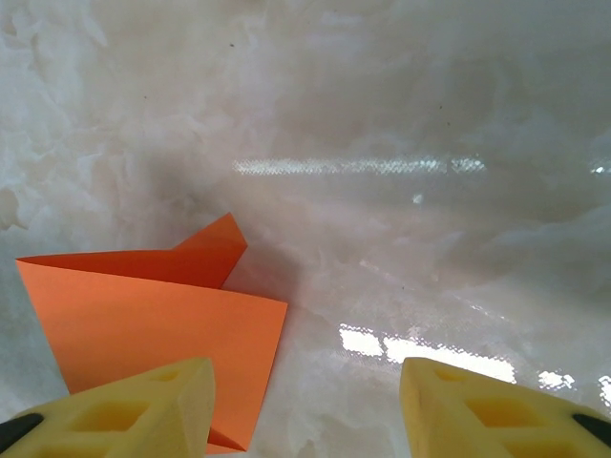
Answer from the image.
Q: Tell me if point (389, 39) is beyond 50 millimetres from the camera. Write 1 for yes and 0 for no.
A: 1
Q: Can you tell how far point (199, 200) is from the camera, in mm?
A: 163 millimetres.
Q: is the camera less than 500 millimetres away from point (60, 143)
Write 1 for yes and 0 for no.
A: 1
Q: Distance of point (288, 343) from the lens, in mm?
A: 159 millimetres.
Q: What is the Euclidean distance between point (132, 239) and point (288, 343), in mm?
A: 96 millimetres.
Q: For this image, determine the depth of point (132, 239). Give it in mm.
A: 189 millimetres.
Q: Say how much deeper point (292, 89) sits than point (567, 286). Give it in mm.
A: 25 millimetres.
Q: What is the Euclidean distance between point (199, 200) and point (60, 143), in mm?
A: 97 millimetres.
